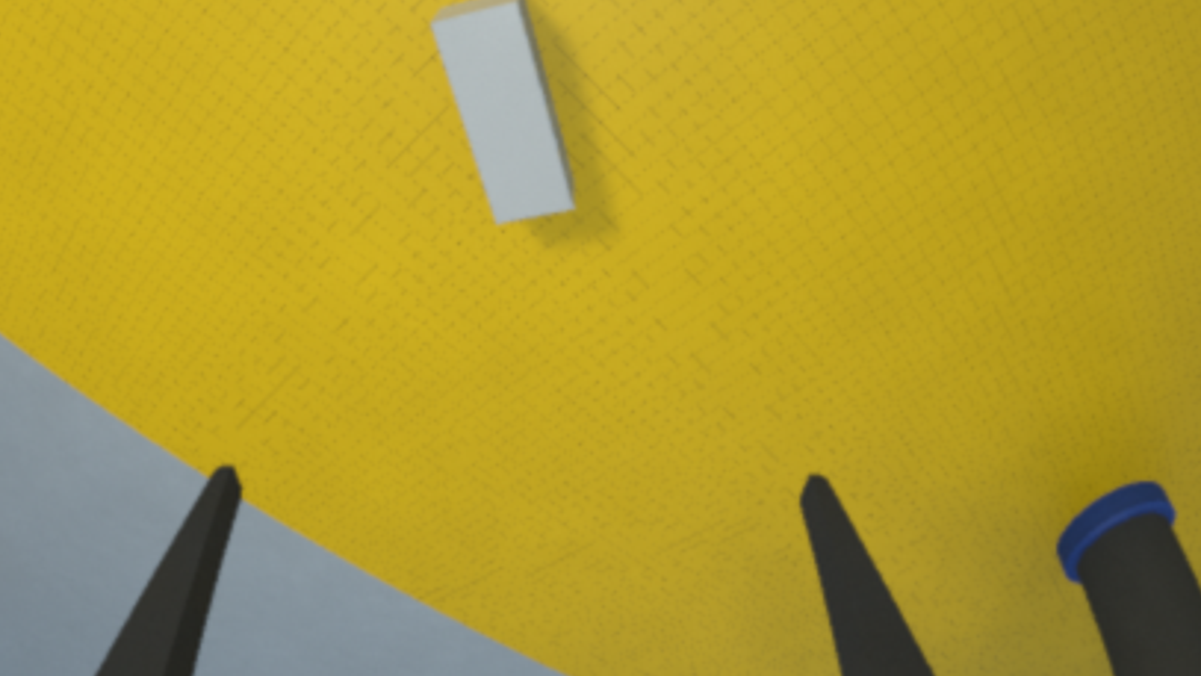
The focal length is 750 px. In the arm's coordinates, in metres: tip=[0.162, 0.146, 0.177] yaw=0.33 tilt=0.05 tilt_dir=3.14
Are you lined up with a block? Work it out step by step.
Block: at (506, 104)
Going straight down, the gripper lands at: (549, 142)
Gap right in the picture ≈ -0.014 m
Gap up in the picture ≈ 0.013 m
Picture right, in the arm's axes = (cos(yaw), sin(yaw)) = (cos(0.33), sin(0.33)) = (0.946, 0.324)
Picture up, in the arm's axes = (-sin(yaw), cos(yaw)) = (-0.324, 0.946)
Move = gap right × picture right + gap up × picture up = -0.014 × (0.946, 0.324) + 0.013 × (-0.324, 0.946) = (-0.017, 0.008) m
Goal = tip + move = (0.162, 0.146) + (-0.017, 0.008) = (0.145, 0.154) m
Distance to move = √((-0.017)² + 0.008²) = 0.019 m
Lined up (within 0.02 m)? 0.019 < 0.02, so yes
